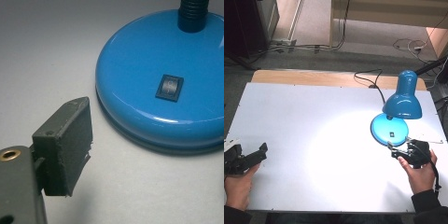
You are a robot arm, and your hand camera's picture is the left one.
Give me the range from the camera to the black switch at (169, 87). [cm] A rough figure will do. ~14 cm
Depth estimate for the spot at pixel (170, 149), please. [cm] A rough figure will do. ~13 cm
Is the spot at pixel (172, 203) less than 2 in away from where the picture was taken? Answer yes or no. No
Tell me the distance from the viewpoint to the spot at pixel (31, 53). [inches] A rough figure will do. ~9 in
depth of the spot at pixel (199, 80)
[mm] ~136 mm
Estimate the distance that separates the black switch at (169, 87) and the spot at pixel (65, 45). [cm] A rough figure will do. ~14 cm
